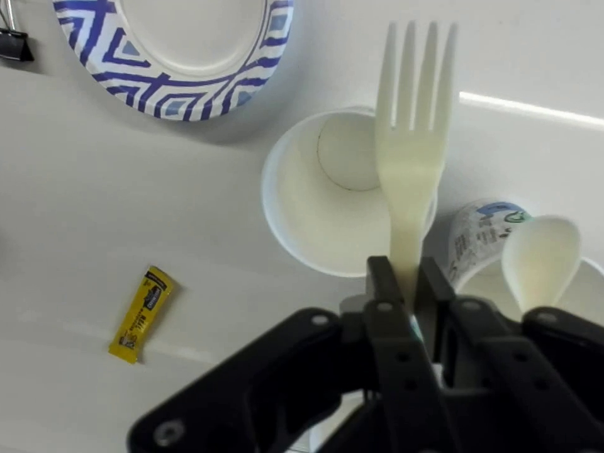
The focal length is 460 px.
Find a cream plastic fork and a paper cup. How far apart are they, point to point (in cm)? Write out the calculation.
Cream plastic fork: at (412, 154), depth ≈ 15.8 cm
Paper cup: at (318, 221), depth ≈ 26.9 cm
Difference across the image ≈ 3.9 cm
Depth difference = 26.9 − 15.8 = 11.1 cm
Distance = √(difference across the image² + depth difference²) = √(3.9² + 11.1²) = 11.8 cm
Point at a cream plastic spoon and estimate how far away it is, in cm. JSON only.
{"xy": [542, 255], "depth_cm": 21.6}
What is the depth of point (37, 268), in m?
0.415
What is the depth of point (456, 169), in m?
0.329
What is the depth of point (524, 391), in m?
0.088
